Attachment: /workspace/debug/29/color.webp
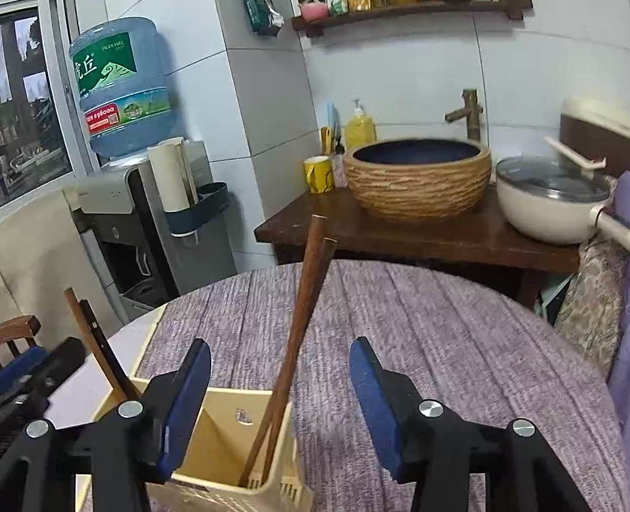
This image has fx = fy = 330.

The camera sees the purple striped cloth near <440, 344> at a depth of 0.407 m.
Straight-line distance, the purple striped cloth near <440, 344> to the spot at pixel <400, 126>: 0.800 m.
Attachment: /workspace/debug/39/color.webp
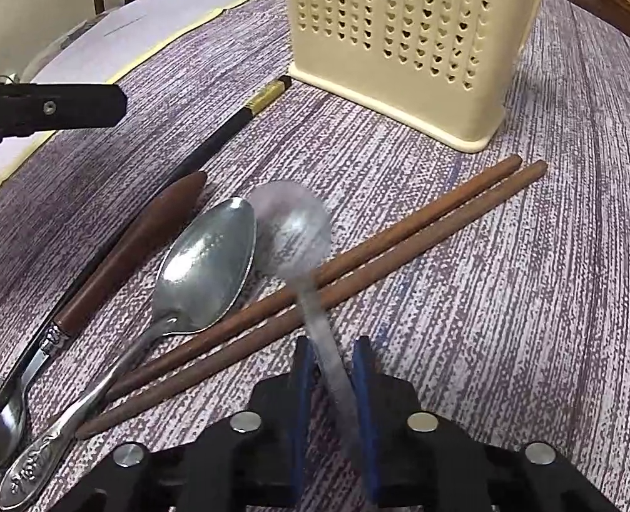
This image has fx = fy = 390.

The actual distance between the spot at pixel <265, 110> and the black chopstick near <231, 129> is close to 0.026 m.
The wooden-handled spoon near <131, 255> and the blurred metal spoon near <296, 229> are 0.070 m apart.
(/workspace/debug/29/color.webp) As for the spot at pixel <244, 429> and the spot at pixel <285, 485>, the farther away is the spot at pixel <244, 429>.
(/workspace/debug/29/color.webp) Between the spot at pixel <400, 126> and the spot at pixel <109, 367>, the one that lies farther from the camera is the spot at pixel <400, 126>.
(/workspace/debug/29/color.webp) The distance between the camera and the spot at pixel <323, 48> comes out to 0.964 m.
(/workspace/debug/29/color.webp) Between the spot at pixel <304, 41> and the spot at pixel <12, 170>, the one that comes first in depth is the spot at pixel <12, 170>.
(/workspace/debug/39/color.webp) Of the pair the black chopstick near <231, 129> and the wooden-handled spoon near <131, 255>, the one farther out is the black chopstick.
